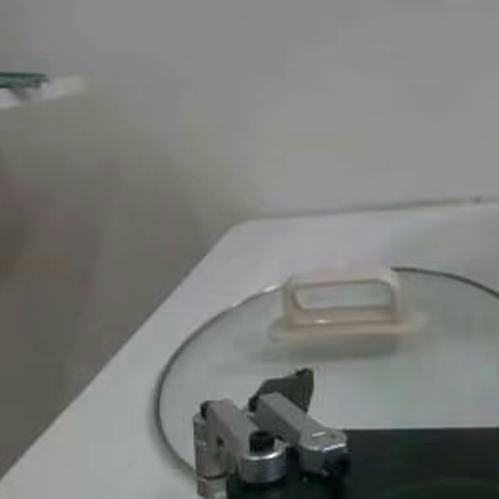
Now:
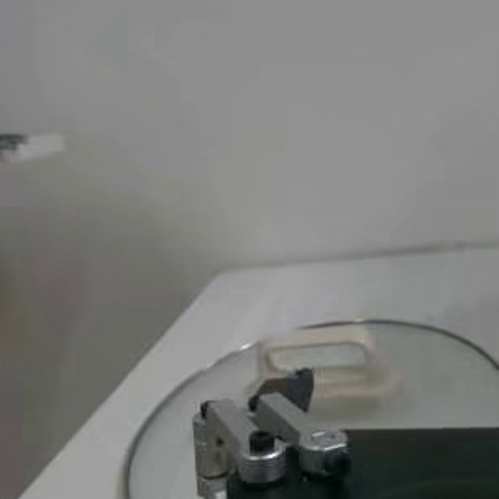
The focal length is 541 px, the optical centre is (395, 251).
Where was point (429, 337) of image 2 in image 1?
[449, 284]
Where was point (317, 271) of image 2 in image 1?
[336, 222]
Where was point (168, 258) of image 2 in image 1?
[187, 207]
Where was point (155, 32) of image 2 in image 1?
out of view
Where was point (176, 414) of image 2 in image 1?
[202, 350]
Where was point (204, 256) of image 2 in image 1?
[223, 206]
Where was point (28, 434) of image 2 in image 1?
[52, 377]
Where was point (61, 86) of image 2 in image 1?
[81, 30]
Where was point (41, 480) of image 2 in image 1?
[75, 407]
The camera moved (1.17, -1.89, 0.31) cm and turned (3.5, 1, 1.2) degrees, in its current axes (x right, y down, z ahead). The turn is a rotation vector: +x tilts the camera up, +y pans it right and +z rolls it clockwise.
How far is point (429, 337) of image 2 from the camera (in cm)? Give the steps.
In image 1: (449, 284)
Lens distortion: small
With the camera's turn undone = (449, 284) rotated by (-3.5, -1, -1.2) degrees = (441, 316)
Shift in y = 316 - 337 = -21 px
Pixels from centre = 316 - 251 = 65 px
Depth = (focal length × move down - pixels from centre × move ahead) / shift = (541 × (-1.89) - 65 × 0.31) / (-21) = (-1022.49 - 20.15) / (-21) = -1042.64 / (-21) = 49.6 cm
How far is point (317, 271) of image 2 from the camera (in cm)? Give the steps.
In image 1: (336, 222)
Lens distortion: small
With the camera's turn undone = (336, 222) rotated by (-3.5, -1, -1.2) degrees = (326, 256)
Shift in y = 256 - 271 = -15 px
Pixels from centre = 256 - 251 = 5 px
Depth = (focal length × move down - pixels from centre × move ahead) / shift = (541 × (-1.89) - 5 × 0.31) / (-15) = (-1022.49 - 1.55) / (-15) = -1024.04 / (-15) = 68.3 cm
